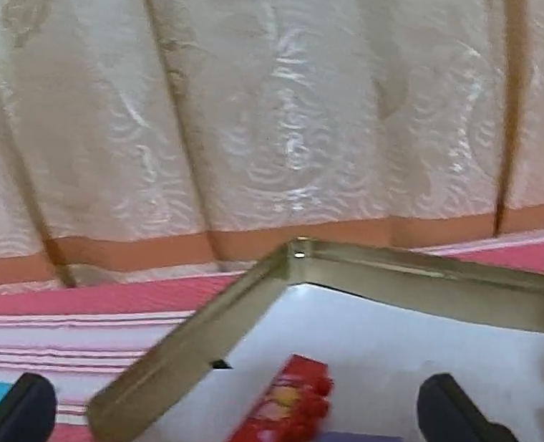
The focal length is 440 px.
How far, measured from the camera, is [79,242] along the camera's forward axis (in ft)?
1.263

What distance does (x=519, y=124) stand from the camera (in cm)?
34.6

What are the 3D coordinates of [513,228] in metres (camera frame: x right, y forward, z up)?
(0.244, 0.394, -0.004)

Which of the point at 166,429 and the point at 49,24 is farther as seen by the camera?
the point at 49,24

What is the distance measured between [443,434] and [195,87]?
0.309m

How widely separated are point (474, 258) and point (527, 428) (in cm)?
20.6

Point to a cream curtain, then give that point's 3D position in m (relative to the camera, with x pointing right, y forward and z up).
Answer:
(175, 49), at (-0.074, 0.326, 0.139)

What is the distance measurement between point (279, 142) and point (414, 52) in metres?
0.138

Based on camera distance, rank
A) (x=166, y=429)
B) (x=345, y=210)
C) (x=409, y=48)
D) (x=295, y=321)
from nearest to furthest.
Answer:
1. (x=166, y=429)
2. (x=295, y=321)
3. (x=409, y=48)
4. (x=345, y=210)

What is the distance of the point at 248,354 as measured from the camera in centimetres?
25.7

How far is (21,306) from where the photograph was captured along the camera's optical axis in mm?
347

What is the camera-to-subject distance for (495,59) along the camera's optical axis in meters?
0.325

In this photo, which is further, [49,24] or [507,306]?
[49,24]

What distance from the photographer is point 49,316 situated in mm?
330

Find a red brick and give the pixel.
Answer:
[280, 425]

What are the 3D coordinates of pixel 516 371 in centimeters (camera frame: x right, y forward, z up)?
(14.5, 21.7, -8.4)

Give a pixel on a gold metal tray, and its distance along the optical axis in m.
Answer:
[476,276], 0.253 m

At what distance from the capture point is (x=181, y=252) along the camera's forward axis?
1.231ft

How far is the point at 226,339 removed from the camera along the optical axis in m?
0.253

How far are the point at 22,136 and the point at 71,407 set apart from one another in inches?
9.95
